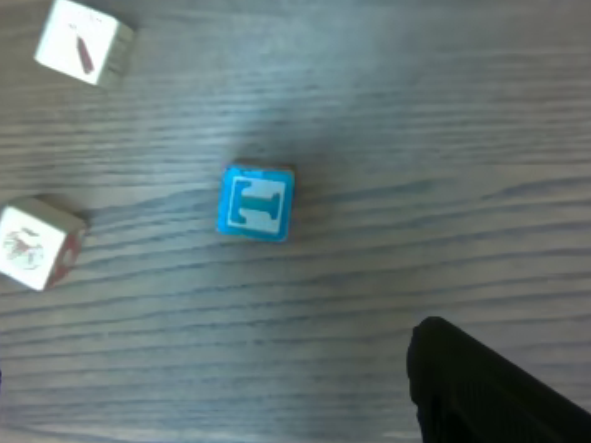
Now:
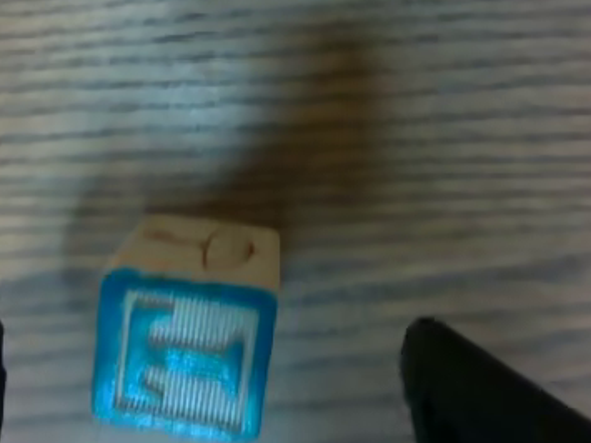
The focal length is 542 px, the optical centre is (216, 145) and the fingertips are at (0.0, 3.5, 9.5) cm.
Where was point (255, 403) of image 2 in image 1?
[282, 224]
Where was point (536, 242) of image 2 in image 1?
[411, 174]
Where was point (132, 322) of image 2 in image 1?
[235, 188]
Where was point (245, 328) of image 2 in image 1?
[279, 191]
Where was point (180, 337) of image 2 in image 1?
[253, 195]
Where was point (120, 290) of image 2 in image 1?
[231, 175]
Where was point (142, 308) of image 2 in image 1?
[239, 183]
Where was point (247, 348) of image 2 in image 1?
[280, 199]
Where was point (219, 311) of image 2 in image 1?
[269, 184]
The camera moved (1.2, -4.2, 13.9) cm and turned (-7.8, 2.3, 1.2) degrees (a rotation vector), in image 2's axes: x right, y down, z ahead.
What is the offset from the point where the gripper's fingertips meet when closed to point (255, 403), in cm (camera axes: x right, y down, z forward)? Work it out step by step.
Same point in image 1: (282, 224)
Lens distortion: small
Without the rotation = (282, 224) rotated by (7.8, -2.3, -1.2) degrees = (260, 148)
Parallax in y = 148 - 403 = -255 px
Pixels from centre = 148 - 145 = 3 px
Depth = (focal length * move down - pixels from centre * move ahead) / parallax = (542 * (-4.2) - 3 * 13.9) / (-255) = (-2276.4 - 41.7) / (-255) = -2318.1 / (-255) = 9.1 cm
Right of the camera = (x - centre x) * depth / focal length = (255 - 216) * 9.1 / 542 = 0.7 cm
Down from the camera = (y - centre y) * depth / focal length = (403 - 145) * 9.1 / 542 = 4.3 cm
Offset = (right, down, depth) - fingertips = (0.7, 4.3, 9.1) - (0.0, 3.5, 9.5) = (0.7, 0.8, -0.4) cm
Would the fingertips close on that exact spot? yes
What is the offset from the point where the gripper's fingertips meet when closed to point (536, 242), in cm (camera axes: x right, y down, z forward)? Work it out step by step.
Same point in image 1: (411, 174)
Lens distortion: small
Without the rotation = (411, 174) rotated by (7.8, -2.3, -1.2) degrees = (387, 96)
Parallax in x = 387 - 536 = -149 px
Pixels from centre = 387 - 216 = 171 px
Depth = (focal length * move right - pixels from centre * move ahead) / parallax = (542 * 1.2 - 171 * 13.9) / (-149) = (650.4 - 2376.9) / (-149) = -1726.5 / (-149) = 11.6 cm
Right of the camera = (x - centre x) * depth / focal length = (536 - 216) * 11.6 / 542 = 6.8 cm
Down from the camera = (y - centre y) * depth / focal length = (242 - 145) * 11.6 / 542 = 2.1 cm
Offset = (right, down, depth) - fingertips = (6.8, 2.1, 11.6) - (0.0, 3.5, 9.5) = (6.8, -1.4, 2.1) cm
Would the fingertips close on that exact spot? no
